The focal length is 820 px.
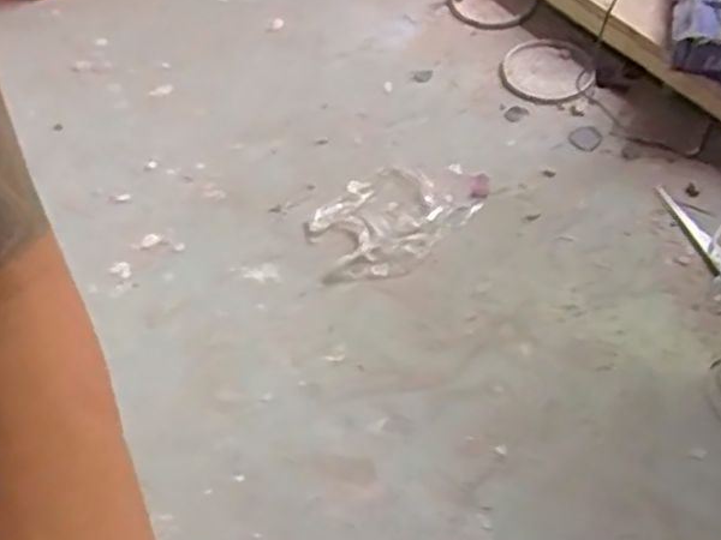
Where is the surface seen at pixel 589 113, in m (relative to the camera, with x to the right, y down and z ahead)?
(0.353, -0.241, 1.289)

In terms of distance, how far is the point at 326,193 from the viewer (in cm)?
123.1

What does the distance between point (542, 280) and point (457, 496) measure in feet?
1.129

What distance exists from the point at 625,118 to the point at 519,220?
0.267m

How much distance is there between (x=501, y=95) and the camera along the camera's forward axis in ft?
4.419

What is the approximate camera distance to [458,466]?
3.132 ft

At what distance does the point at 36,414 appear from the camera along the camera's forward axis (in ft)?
0.797

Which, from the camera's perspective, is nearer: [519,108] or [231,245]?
[231,245]

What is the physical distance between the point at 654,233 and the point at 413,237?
334 millimetres

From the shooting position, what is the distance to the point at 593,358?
1.039 metres

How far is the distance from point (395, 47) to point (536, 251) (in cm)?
51.5

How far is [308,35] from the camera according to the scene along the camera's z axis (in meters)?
1.487

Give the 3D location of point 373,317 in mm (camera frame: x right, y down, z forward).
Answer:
(17, 65, 1114)

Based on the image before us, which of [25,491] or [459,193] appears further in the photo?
[459,193]

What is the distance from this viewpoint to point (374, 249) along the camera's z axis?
1.164 meters

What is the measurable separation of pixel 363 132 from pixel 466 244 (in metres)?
0.270

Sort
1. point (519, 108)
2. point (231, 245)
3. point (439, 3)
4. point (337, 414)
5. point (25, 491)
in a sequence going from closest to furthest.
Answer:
point (25, 491) < point (337, 414) < point (231, 245) < point (519, 108) < point (439, 3)

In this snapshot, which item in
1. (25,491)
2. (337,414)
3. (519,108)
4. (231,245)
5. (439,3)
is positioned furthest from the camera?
(439,3)

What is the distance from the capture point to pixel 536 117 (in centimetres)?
129.6

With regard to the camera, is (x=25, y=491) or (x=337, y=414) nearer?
(x=25, y=491)

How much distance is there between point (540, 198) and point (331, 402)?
0.431m

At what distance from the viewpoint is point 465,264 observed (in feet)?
3.807

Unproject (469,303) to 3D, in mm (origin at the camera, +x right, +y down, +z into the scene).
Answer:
(149, 46, 1125)
